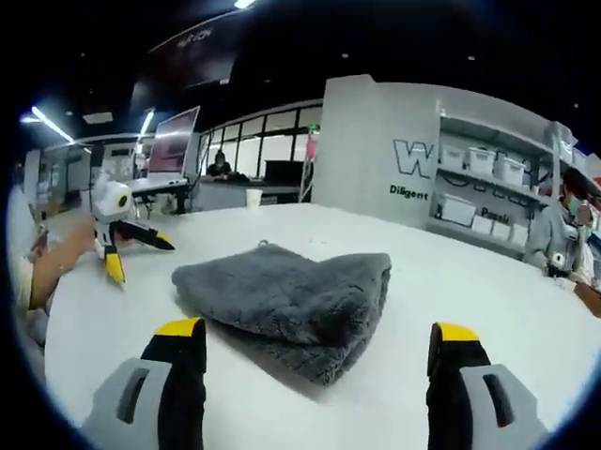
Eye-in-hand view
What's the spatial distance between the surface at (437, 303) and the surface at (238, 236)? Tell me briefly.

roughly 46.6 cm

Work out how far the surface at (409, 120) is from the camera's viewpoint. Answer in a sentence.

The camera is 208.9 cm from the surface at (409, 120).

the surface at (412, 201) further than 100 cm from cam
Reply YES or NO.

YES

